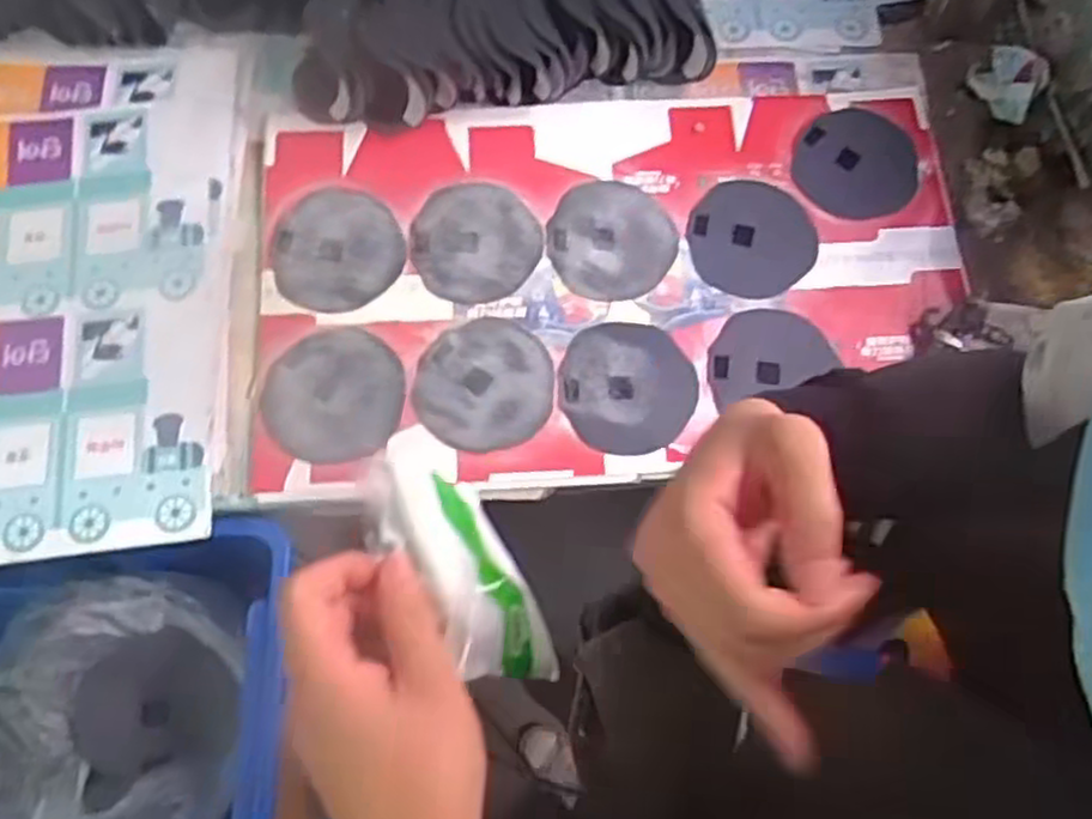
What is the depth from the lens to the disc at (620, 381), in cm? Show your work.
Opposite edges: (559, 389), (698, 389)
Physical size across the view ~ 15.0 cm
Apparent size = 698 - 559 = 139 px
Focal length ~ 870 px
Distance = focal length * physical size / apparent size = 870 * 15.0 / 139 = 93.9 cm
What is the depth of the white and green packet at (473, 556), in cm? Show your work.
Opposite edges: (382, 456), (531, 679)
Physical size across the view ~ 13.8 cm
Apparent size = sqrt((531 - 382)**2 + (679 - 456)**2) = 268 px
Distance = focal length * physical size / apparent size = 870 * 13.8 / 268 = 44.8 cm
